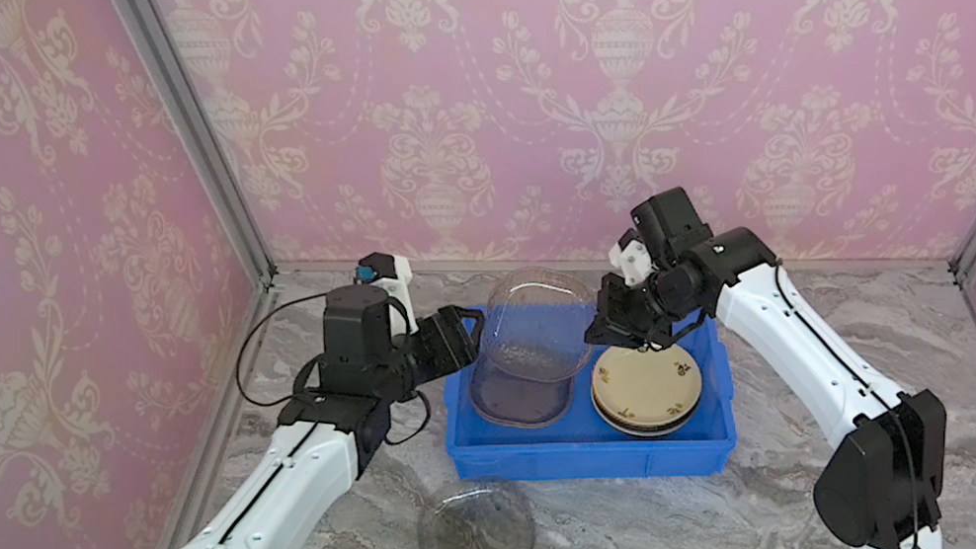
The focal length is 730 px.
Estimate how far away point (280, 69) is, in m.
1.000
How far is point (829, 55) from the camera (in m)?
0.976
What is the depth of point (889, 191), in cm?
115.6
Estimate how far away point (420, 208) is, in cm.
118.4
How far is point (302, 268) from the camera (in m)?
1.271
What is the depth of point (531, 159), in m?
1.107
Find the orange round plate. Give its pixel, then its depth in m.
(611, 422), 1.002 m
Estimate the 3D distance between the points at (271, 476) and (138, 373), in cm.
52.1
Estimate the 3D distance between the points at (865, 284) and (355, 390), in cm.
88.4
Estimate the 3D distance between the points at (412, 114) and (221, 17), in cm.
26.2
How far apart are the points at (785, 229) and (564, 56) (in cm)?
47.2
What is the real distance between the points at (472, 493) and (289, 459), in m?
0.432
